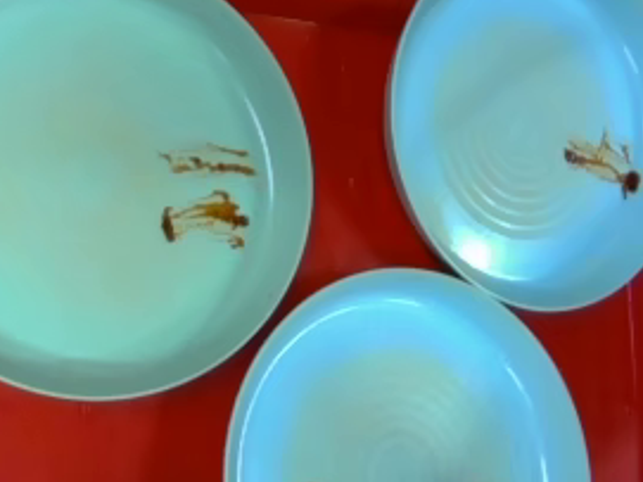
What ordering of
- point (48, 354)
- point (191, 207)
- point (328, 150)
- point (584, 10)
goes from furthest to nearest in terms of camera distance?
point (584, 10), point (328, 150), point (191, 207), point (48, 354)

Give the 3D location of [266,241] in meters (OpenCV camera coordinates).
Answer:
(-0.025, 0.000, 0.339)

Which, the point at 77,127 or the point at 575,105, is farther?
the point at 575,105

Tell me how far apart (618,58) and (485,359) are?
183mm

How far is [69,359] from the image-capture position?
0.292m

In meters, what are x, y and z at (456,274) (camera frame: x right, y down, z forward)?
(0.064, 0.017, 0.389)

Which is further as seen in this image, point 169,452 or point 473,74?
point 473,74

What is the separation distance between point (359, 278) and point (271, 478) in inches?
3.68

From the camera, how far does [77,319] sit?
0.297 meters

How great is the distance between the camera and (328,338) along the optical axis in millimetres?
340

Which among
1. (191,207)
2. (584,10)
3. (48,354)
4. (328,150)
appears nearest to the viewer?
(48,354)

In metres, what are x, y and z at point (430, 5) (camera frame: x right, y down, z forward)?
(0.049, -0.110, 0.379)

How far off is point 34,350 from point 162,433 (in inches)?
2.47

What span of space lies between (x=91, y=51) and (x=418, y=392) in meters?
0.211

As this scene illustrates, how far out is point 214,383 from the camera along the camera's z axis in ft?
1.056

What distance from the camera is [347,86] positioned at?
379 mm

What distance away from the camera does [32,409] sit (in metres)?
0.283

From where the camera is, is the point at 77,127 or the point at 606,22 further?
the point at 606,22

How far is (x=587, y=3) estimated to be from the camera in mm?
430

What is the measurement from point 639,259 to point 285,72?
20.6 cm

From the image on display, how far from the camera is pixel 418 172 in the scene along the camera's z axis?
1.248 feet

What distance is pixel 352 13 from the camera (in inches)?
14.88

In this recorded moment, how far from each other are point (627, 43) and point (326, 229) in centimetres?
20.1
